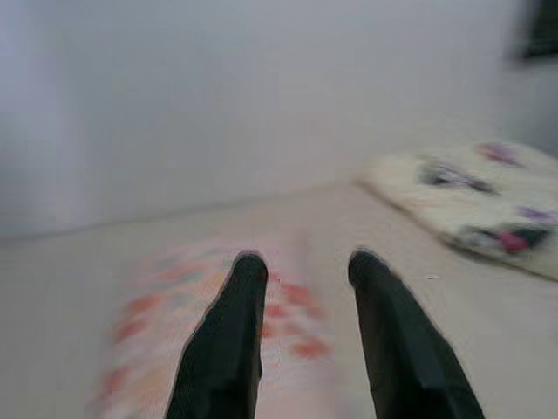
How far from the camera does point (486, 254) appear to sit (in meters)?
0.815

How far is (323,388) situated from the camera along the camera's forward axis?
442 millimetres

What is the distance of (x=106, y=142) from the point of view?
896 mm

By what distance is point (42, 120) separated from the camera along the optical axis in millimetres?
839

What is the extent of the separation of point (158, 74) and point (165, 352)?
0.669 metres

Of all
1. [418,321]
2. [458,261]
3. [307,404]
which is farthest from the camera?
[458,261]

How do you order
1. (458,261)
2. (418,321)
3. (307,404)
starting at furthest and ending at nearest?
(458,261), (307,404), (418,321)

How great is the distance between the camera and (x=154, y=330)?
51.0 cm

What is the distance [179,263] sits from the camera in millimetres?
611

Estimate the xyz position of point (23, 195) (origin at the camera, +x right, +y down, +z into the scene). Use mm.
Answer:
(-656, -38, 895)

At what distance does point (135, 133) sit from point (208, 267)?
0.495m

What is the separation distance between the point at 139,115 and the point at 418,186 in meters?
0.776

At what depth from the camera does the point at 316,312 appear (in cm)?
57.1

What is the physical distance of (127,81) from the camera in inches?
33.69

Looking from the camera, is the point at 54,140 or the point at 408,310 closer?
the point at 408,310

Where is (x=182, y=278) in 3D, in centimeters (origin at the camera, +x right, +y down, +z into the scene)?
(-16.3, 10.9, 58.1)

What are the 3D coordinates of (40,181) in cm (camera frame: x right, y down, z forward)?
(-60.9, -7.5, 89.1)

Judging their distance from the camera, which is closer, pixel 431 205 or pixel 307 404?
pixel 307 404

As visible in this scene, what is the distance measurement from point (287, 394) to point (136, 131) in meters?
0.744

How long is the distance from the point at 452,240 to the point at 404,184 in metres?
0.238

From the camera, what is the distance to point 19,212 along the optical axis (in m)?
0.910

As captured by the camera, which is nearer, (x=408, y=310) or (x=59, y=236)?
(x=408, y=310)

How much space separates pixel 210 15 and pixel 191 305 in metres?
0.684
